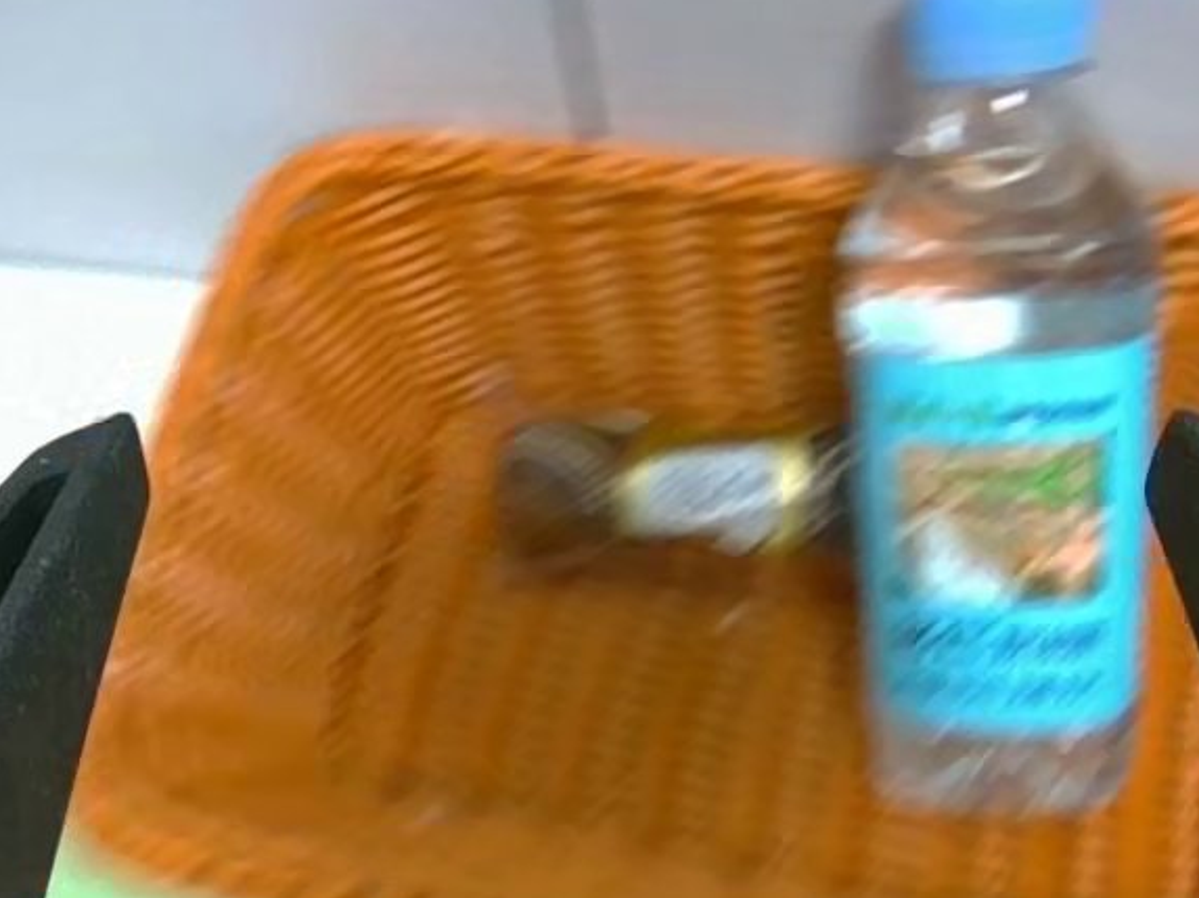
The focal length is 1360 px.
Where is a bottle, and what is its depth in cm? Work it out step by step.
Pixel: (1003, 227)
Opposite edges: (850, 388), (1154, 388)
Size in pixels = 1154 − 850 = 304 px
Actual size ≈ 6.3 cm
Distance = focal length × actual size / size in pixels = 1360 × 6.3 / 304 = 28.2 cm
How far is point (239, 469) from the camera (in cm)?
34.0
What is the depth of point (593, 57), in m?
0.332
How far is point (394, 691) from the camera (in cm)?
37.8
